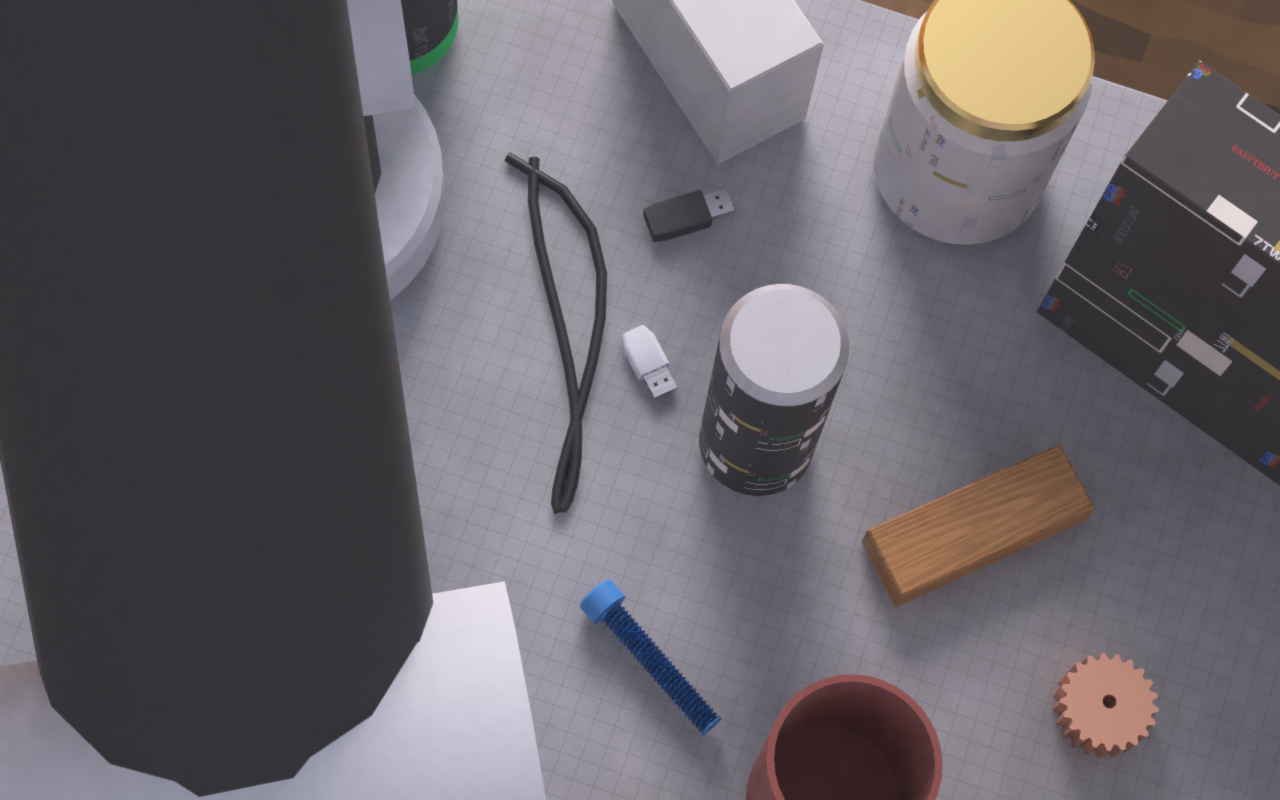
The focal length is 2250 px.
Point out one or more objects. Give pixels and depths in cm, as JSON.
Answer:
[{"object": "jar", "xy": [982, 114], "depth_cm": 96.2}, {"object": "USB stick", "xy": [686, 214], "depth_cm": 106.6}]

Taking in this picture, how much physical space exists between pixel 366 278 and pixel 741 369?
0.489 meters

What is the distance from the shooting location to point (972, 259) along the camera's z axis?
1075 millimetres

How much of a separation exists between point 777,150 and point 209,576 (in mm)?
708

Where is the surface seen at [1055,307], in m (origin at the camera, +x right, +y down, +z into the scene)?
(0.193, -0.043, 1.049)

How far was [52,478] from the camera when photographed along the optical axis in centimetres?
41.5

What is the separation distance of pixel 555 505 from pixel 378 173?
17.2 centimetres

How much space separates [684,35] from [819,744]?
1.071 ft

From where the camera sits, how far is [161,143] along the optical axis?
39.7cm

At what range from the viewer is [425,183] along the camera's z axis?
1.038m

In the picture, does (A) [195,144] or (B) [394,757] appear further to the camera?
(B) [394,757]

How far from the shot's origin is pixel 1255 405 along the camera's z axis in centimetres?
99.7

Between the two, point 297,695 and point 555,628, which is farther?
point 555,628

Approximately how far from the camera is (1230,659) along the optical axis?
3.329 feet

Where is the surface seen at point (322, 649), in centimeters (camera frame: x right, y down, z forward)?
(-6.0, 4.7, 42.4)

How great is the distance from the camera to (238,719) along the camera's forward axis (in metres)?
0.419

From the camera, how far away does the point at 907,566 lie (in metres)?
1.001

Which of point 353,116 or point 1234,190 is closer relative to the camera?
point 353,116
